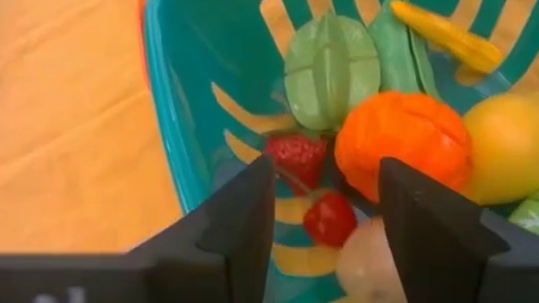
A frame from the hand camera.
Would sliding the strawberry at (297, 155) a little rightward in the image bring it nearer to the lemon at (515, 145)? yes
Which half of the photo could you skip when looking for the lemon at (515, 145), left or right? left
